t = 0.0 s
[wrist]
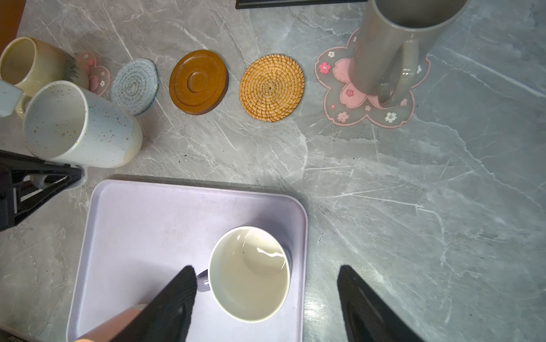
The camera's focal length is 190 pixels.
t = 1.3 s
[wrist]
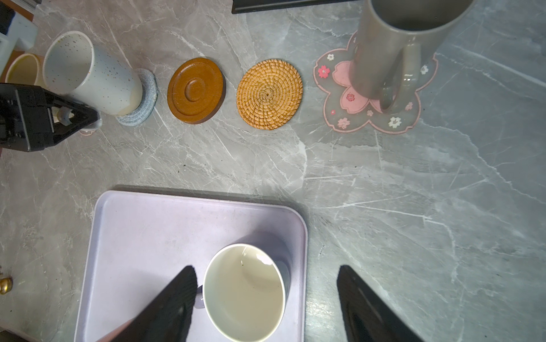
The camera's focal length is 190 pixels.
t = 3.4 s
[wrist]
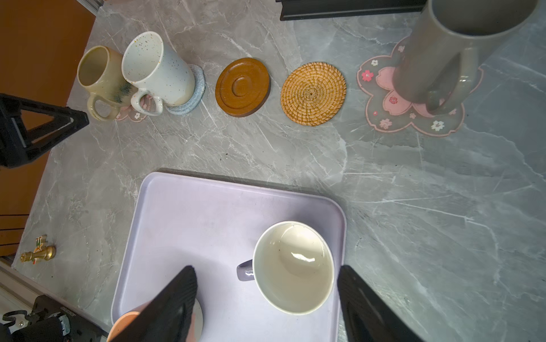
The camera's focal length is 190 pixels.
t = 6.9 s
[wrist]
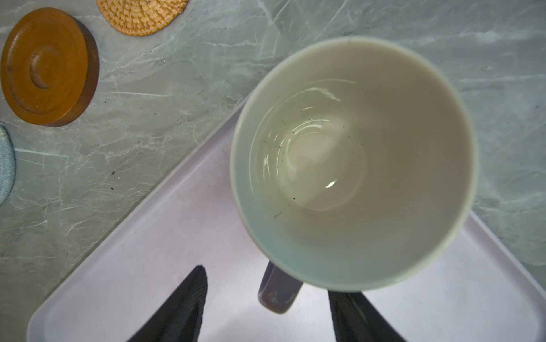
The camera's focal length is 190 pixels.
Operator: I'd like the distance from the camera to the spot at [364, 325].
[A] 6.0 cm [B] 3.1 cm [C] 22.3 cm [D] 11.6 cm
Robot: A
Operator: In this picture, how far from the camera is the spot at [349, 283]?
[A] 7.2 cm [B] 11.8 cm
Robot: A
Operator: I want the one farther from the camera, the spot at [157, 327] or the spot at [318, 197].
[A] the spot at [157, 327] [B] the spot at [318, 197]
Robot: B
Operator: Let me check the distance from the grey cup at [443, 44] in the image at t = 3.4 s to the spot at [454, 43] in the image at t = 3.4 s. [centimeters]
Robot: 0.8 cm
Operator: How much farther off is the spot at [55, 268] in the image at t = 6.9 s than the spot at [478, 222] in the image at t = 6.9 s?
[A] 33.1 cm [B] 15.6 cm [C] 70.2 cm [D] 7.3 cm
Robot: D
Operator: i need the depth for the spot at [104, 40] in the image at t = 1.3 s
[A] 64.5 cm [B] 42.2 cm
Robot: B
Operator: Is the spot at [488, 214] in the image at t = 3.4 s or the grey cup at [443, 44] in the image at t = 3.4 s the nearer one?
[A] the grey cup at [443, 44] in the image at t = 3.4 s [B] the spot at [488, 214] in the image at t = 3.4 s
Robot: A
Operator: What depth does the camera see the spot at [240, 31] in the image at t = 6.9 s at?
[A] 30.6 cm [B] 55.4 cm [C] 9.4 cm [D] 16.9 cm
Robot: D
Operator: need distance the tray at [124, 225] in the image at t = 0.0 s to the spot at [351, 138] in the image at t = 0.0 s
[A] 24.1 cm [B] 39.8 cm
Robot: B
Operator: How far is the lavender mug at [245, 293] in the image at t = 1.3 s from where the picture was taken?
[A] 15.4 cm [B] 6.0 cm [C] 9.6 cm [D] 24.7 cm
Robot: D
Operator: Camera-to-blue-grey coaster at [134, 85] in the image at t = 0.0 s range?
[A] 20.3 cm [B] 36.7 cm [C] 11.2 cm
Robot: B
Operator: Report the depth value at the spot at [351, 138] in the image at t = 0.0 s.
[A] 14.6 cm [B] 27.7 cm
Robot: B
